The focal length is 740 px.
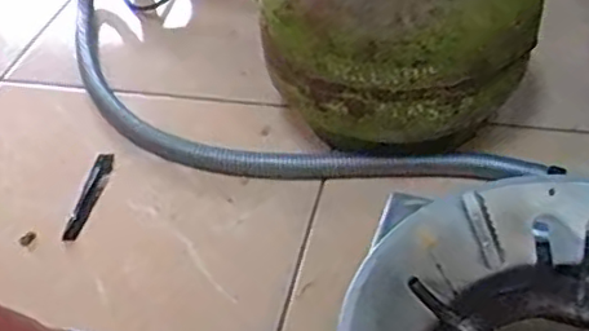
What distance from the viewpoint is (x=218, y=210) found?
0.675m

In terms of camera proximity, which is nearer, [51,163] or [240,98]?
[51,163]

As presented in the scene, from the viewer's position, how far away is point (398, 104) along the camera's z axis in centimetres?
61.5

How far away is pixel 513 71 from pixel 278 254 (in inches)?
10.04

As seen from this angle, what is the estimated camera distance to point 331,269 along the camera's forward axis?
60.5 centimetres

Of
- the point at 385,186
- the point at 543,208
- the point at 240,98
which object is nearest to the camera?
the point at 543,208

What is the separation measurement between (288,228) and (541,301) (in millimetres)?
247

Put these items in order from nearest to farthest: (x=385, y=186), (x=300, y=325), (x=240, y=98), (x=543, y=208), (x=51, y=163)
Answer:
(x=543, y=208) → (x=300, y=325) → (x=385, y=186) → (x=51, y=163) → (x=240, y=98)

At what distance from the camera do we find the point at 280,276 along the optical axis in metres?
0.617

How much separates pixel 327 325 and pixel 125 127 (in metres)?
0.328

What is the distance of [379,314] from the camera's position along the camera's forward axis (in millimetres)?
423

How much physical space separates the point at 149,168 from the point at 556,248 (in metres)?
0.408

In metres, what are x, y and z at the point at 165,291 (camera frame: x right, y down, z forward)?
(-0.107, 0.105, 0.619)

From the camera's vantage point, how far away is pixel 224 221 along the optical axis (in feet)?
2.179

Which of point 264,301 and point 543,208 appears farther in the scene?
point 264,301

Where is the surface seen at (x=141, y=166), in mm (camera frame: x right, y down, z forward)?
(-151, 1, 731)

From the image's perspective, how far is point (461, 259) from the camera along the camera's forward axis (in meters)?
0.456

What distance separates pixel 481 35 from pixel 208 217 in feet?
0.931

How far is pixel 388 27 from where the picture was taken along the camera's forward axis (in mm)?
585

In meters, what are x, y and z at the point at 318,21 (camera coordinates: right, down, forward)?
(0.020, -0.119, 0.611)

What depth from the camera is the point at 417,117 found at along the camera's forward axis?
0.626m

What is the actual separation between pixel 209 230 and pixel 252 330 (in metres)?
0.114

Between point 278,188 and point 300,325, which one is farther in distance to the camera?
point 278,188
